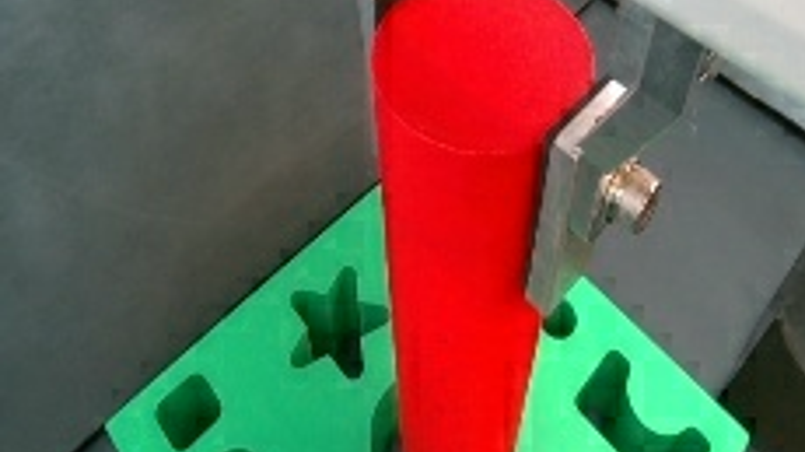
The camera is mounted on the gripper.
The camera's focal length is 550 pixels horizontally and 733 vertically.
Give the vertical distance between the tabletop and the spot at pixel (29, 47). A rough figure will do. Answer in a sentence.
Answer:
Its height is 0.12 meters.
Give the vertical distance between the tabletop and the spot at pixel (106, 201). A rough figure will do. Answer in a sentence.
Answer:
It's 0.07 meters up.
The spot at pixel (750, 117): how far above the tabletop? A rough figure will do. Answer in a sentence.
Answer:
Its height is 0.00 meters.
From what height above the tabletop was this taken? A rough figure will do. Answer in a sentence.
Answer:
The camera is at 0.30 meters.
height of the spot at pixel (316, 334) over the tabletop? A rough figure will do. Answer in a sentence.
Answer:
Its height is 0.02 meters.
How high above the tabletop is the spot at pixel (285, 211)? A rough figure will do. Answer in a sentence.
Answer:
It's 0.02 meters up.
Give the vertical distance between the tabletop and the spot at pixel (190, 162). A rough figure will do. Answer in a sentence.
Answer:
It's 0.06 meters up.
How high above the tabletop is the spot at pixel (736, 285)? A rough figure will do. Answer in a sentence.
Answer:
It's 0.00 meters up.
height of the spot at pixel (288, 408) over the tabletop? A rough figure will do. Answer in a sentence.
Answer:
It's 0.05 meters up.
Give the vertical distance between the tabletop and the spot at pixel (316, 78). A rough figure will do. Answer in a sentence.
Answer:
Its height is 0.06 meters.
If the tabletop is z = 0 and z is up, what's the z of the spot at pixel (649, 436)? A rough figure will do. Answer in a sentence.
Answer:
Its height is 0.05 meters.
